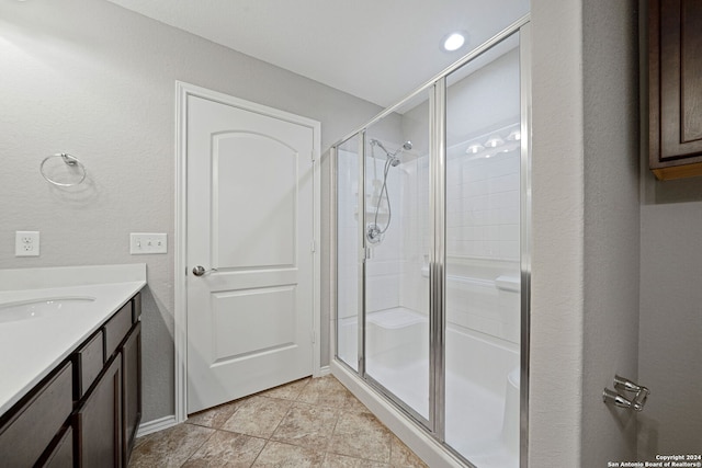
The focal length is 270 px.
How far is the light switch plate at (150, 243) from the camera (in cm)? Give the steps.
Endpoints: (129, 243), (167, 243)
Actual span ≈ 21.9 cm
Span in pixels = 167 - 129 = 38 px
Distance = focal length · actual span / span in pixels = 270 · 21.9 / 38 = 155.6 cm
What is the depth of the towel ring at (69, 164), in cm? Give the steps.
Endpoints: (39, 170), (85, 170)
Actual span ≈ 23.7 cm
Span in pixels = 85 - 39 = 46 px
Distance = focal length · actual span / span in pixels = 270 · 23.7 / 46 = 139.1 cm
